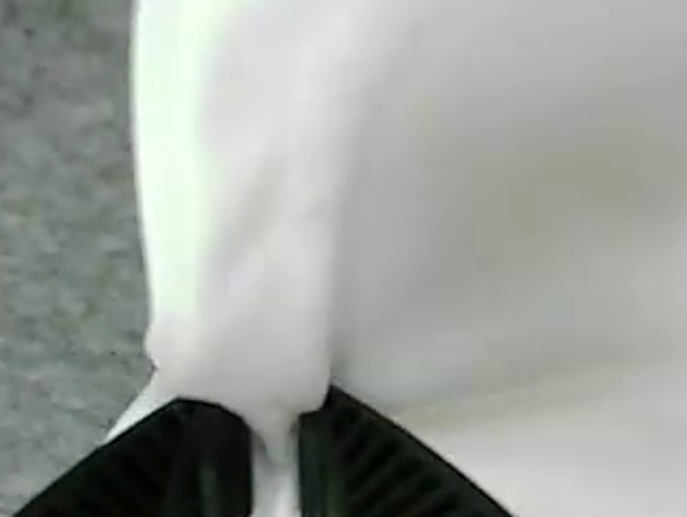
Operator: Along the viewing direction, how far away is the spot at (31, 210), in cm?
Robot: 10.6 cm
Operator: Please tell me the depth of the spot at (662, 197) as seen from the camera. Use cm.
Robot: 9.8 cm
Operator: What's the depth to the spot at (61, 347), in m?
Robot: 0.122 m
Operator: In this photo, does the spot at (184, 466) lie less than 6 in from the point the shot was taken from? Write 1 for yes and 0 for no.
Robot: 1
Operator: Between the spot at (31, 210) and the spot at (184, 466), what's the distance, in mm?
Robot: 33 mm
